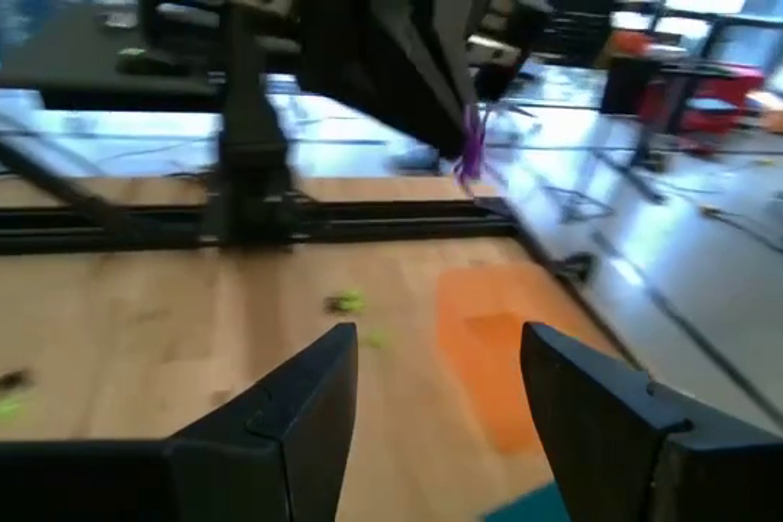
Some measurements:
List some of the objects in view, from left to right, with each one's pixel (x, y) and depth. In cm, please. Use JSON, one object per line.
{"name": "small dark brown object", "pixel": [334, 305], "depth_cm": 53.2}
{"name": "orange mat", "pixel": [482, 312], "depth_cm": 55.2}
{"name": "red container", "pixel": [734, 92], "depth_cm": 383.5}

